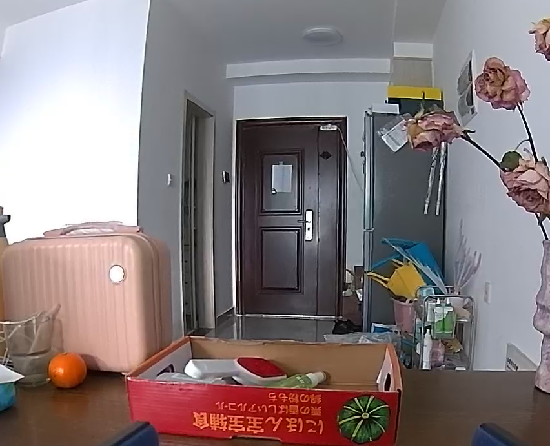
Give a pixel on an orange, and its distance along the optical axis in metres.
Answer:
(67, 368), 0.680 metres

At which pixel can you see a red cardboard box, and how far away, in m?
(264, 416), 0.506 m

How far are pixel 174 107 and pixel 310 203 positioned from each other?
1.96 metres

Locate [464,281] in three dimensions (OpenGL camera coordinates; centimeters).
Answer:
(98.5, -28.7, -236.1)

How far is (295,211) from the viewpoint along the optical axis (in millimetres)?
5063

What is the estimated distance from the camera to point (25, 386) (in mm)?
686

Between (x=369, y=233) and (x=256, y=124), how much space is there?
238.4 cm

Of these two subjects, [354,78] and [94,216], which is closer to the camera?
[94,216]

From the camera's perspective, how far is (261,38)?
13.776 feet

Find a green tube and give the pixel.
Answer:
(306, 380)

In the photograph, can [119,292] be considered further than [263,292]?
No

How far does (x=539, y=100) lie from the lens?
1308mm

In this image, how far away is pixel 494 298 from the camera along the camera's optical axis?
1.81 meters

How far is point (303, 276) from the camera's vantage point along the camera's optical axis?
5.04 metres

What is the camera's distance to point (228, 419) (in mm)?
514

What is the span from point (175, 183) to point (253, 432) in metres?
3.33

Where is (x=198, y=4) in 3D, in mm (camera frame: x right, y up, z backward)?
(-606, 1706, -3421)

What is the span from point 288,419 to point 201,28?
397.1 centimetres

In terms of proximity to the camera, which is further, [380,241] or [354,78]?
[354,78]

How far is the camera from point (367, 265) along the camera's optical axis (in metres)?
3.26
